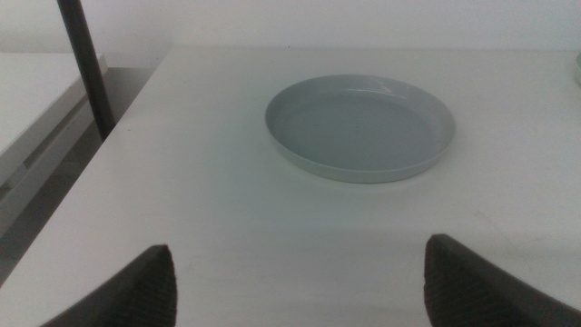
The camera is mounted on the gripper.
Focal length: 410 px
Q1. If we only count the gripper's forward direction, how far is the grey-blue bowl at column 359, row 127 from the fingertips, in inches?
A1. Approx. 12.1in

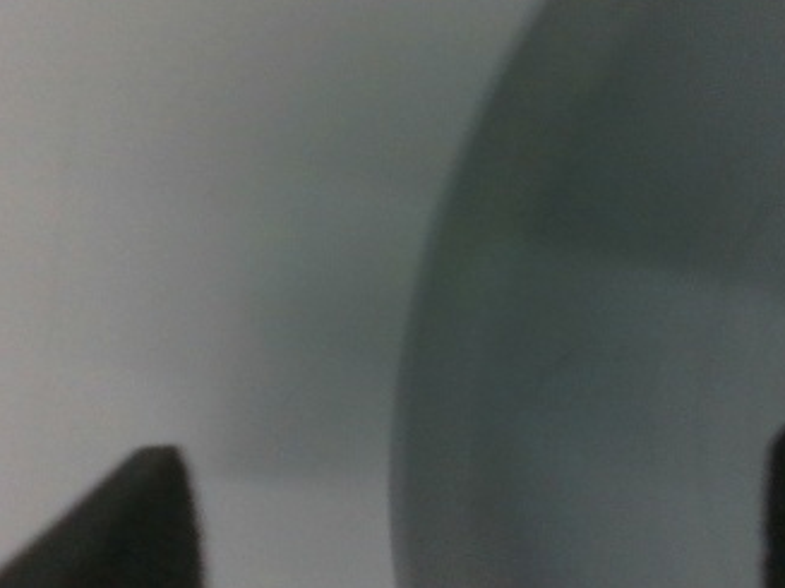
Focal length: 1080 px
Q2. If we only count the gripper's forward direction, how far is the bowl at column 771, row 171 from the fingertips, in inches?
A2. Approx. 1.7in

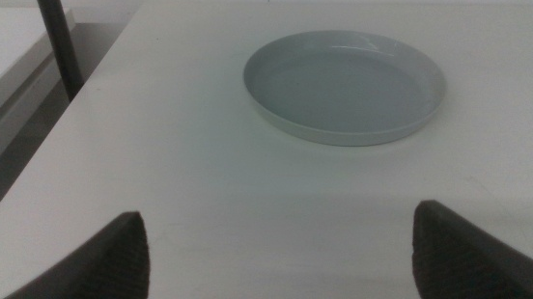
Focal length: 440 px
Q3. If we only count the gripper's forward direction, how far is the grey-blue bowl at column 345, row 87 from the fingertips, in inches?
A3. Approx. 12.0in

